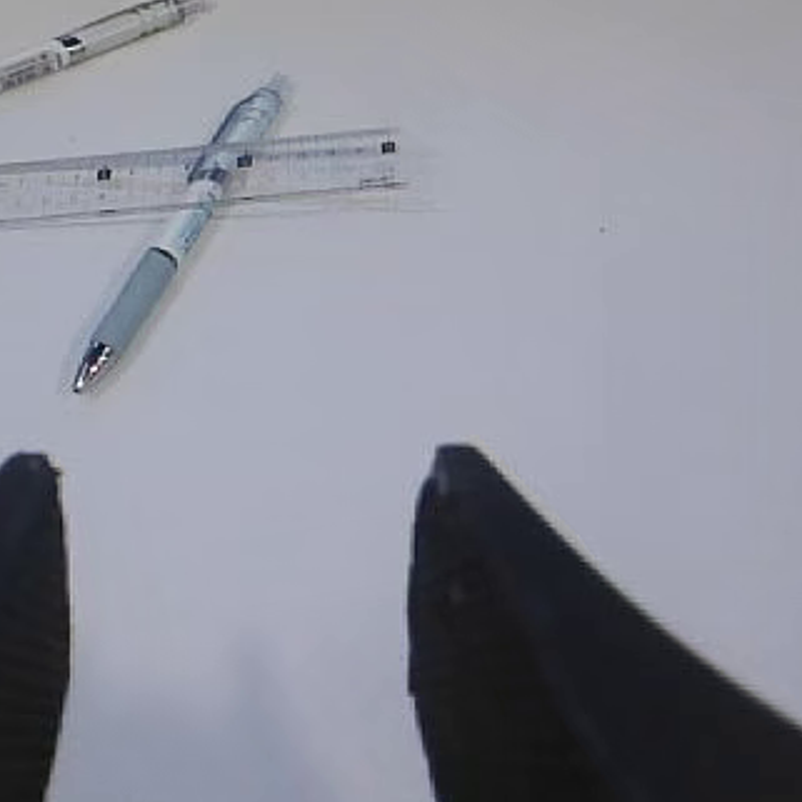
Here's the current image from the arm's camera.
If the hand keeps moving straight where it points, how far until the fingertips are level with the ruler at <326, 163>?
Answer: about 12 inches
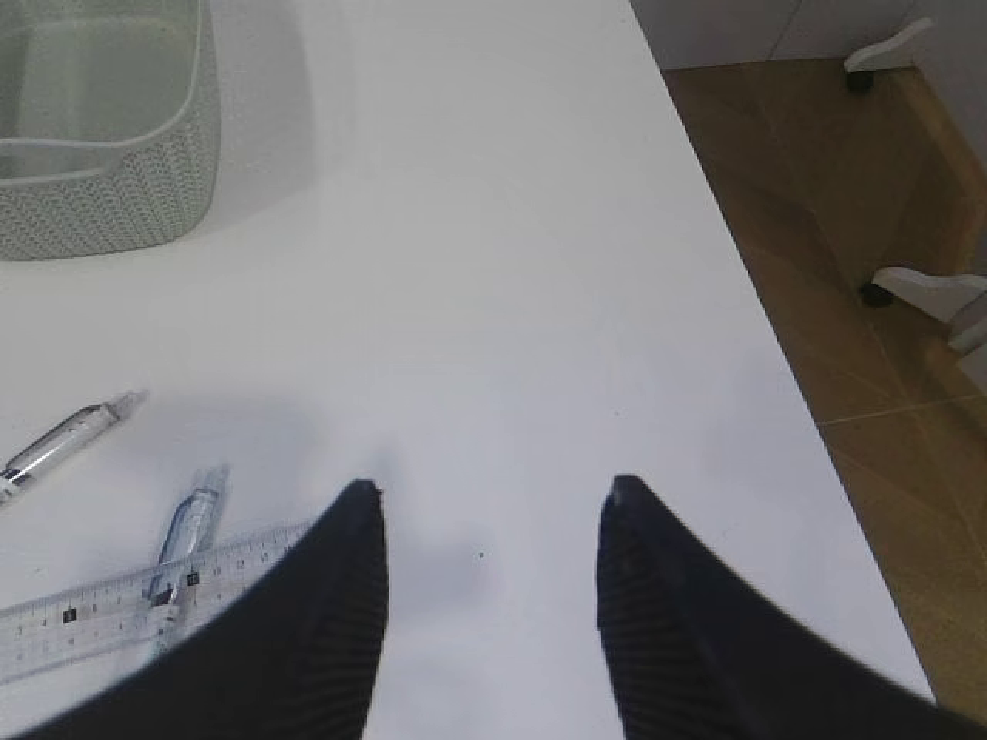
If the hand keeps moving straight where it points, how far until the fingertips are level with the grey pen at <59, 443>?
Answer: about 8 inches
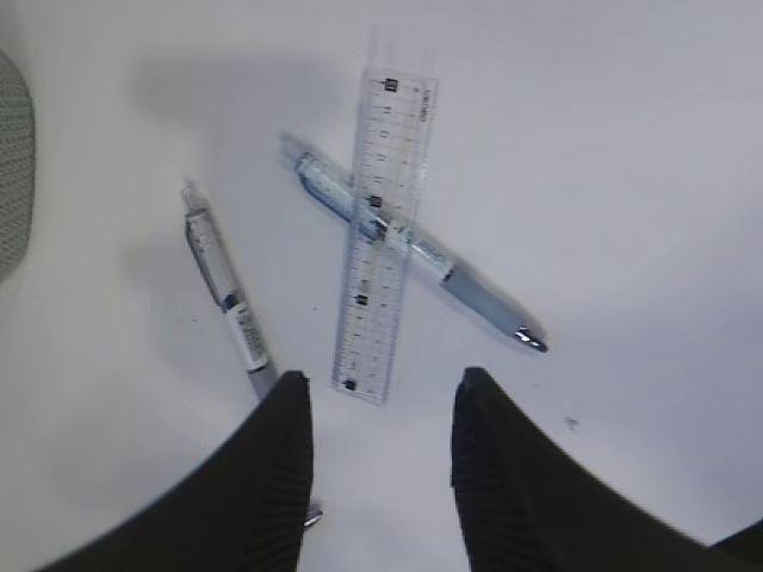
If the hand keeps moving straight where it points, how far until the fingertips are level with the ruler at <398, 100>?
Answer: about 6 inches
